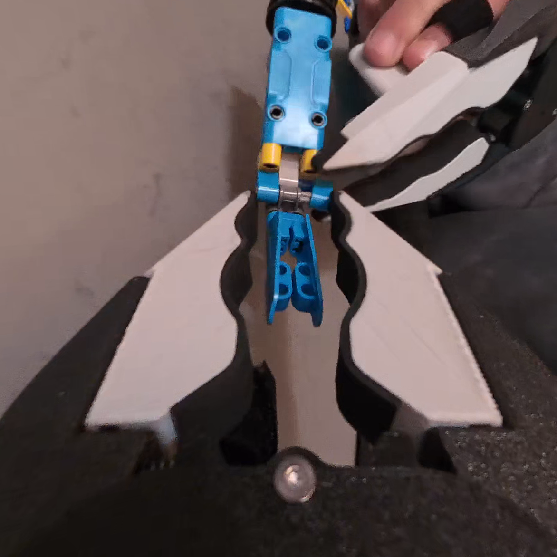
Question: Give me the depth of the surface at <157, 315>. Round it.
Answer: Approximately 9 cm.

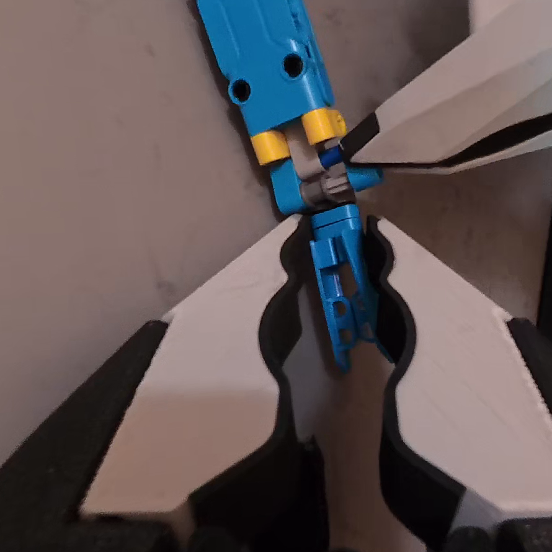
Question: Give me the depth of the surface at <357, 474>. Round it.
Answer: Approximately 15 cm.

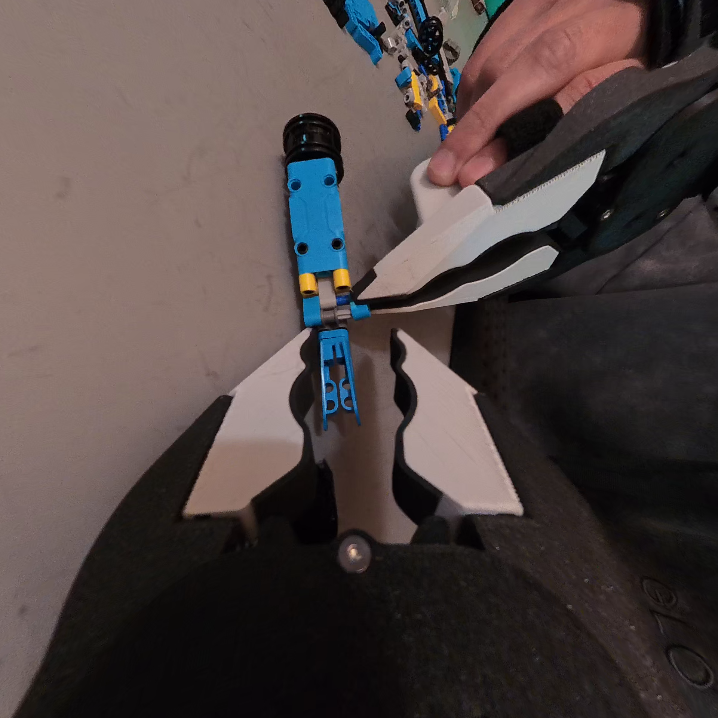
Question: Give me the depth of the surface at <303, 65>. Round it.
Answer: Approximately 20 cm.

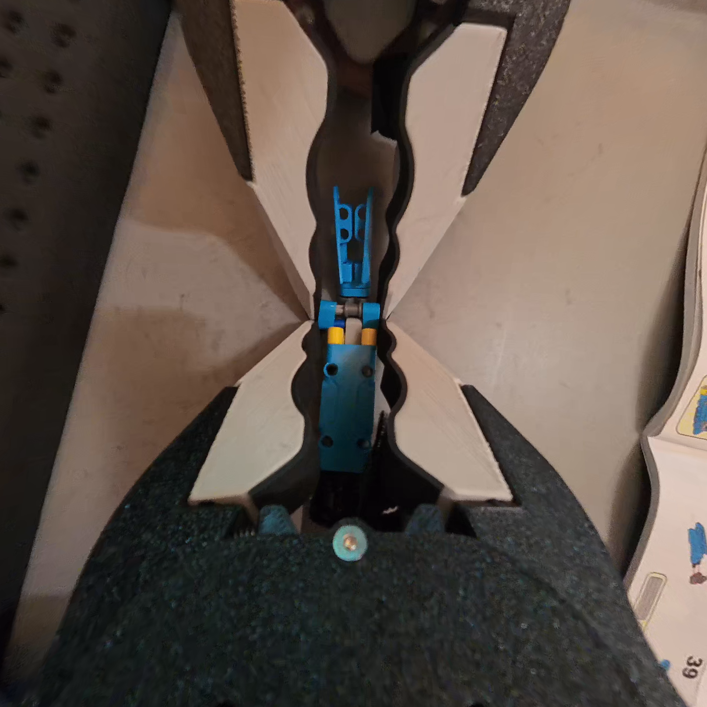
Question: Give me the depth of the surface at <106, 49>. Round it.
Answer: Approximately 14 cm.

